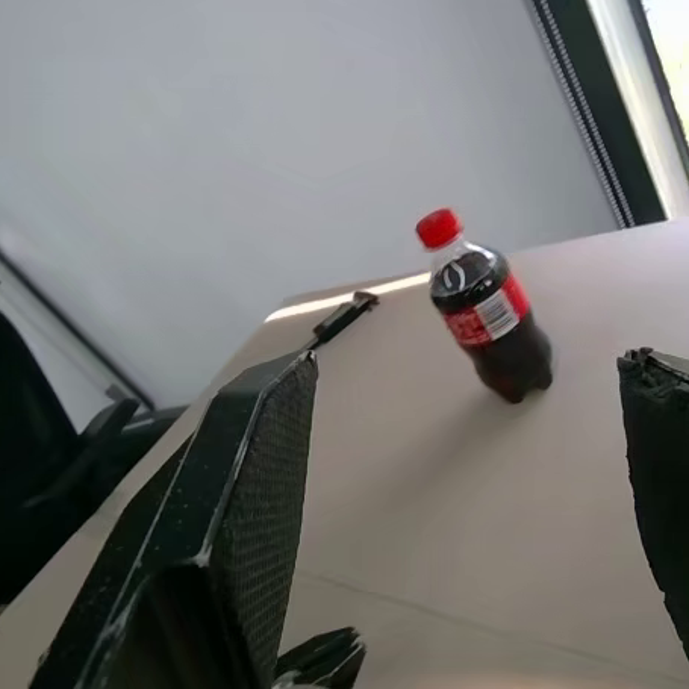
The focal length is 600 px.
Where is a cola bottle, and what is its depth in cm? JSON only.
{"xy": [479, 296], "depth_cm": 39.4}
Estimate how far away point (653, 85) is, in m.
0.810
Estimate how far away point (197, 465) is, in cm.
6.5
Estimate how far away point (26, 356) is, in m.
1.000
